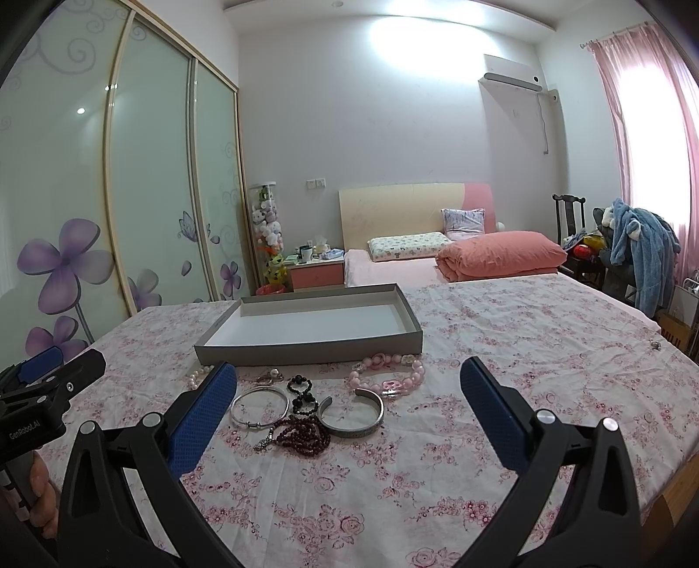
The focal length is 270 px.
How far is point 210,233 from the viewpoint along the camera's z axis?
1688 millimetres

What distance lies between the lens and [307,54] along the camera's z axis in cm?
192.2

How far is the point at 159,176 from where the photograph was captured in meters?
1.119

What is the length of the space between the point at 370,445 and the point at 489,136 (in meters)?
2.897

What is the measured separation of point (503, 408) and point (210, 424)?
9.9 centimetres

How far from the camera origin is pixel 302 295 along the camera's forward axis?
53.2 centimetres

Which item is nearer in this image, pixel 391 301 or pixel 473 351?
pixel 473 351

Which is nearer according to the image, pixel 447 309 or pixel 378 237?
pixel 447 309

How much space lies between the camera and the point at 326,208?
238.2 centimetres

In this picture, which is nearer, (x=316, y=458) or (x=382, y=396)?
(x=316, y=458)

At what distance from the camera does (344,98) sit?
208.0 centimetres

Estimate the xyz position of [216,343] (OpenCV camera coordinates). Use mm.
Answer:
(-219, 99, 400)

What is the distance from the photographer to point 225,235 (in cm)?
192.7

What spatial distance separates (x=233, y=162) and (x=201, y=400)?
8.146 feet

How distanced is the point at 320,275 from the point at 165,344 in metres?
1.782

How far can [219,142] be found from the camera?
1.797 metres

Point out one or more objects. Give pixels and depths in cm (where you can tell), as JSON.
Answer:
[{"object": "chunky pink bracelet", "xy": [389, 374]}, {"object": "wide silver cuff", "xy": [351, 415], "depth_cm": 25.1}, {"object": "thin silver bangle", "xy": [260, 406]}, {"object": "nightstand", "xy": [317, 270], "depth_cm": 217.7}, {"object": "grey shallow box", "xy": [306, 344], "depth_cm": 33.3}]

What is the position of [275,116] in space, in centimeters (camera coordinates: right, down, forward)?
(-68.9, -157.3, 212.0)
